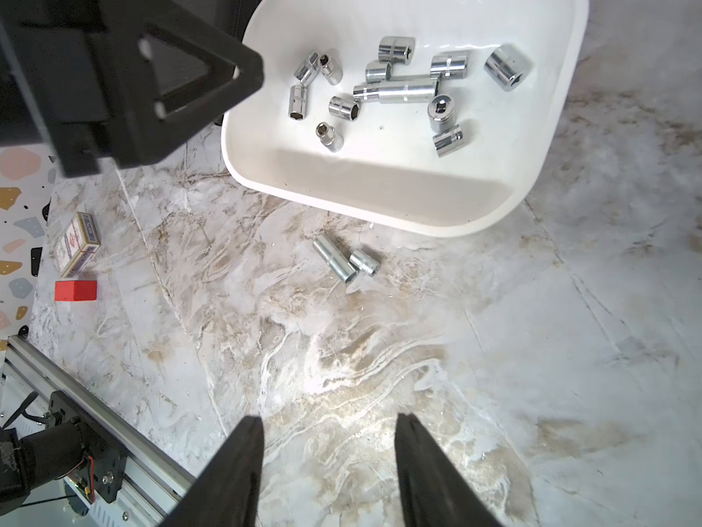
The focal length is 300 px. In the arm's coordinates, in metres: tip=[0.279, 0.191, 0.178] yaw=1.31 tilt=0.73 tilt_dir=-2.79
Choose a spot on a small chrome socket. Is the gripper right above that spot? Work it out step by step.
Small chrome socket: pixel (329, 136)
Where the gripper would land: (425, 351)
Offset right in the image ≈ -0.072 m
Offset up in the image ≈ 0.172 m
Image right, in the arm's axes = (cos(yaw), sin(yaw)) = (cos(1.31), sin(1.31)) = (0.258, 0.966)
Image up, in the arm's axes = (-sin(yaw), cos(yaw)) = (-0.966, 0.258)
Move = offset right × image right + offset up × image up = -0.072 × (0.258, 0.966) + 0.172 × (-0.966, 0.258) = (-0.185, -0.025) m
Target = tip + move = (0.279, 0.191) + (-0.185, -0.025) = (0.094, 0.166) m
Distance to move = √((-0.185)² + (-0.025)²) = 0.187 m
Lined up (within 0.02 m)? 0.187 ≥ 0.02, so no
